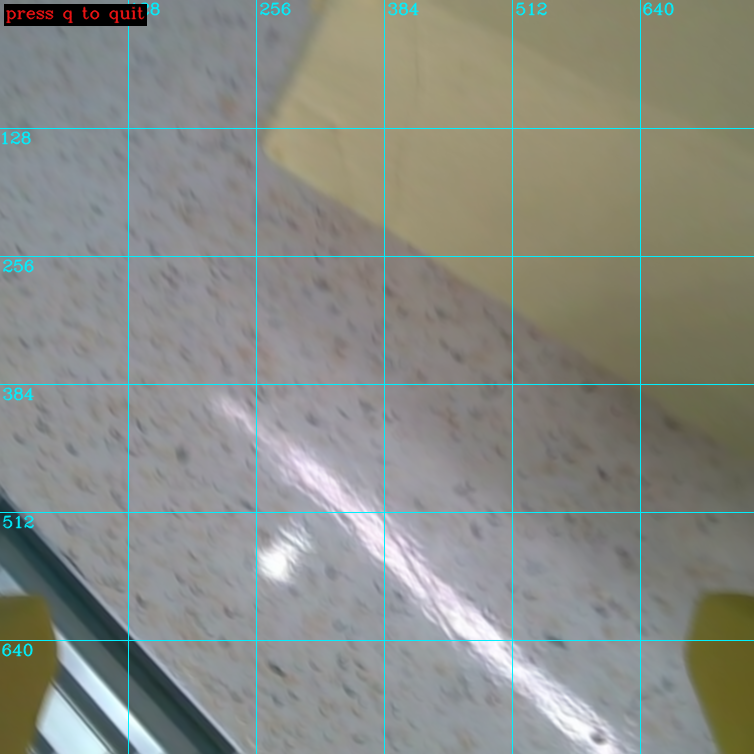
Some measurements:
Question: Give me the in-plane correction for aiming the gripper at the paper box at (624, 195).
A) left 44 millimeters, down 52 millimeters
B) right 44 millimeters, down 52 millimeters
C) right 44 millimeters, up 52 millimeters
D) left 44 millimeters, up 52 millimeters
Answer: C

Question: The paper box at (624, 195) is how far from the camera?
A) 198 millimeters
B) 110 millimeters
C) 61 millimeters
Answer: B

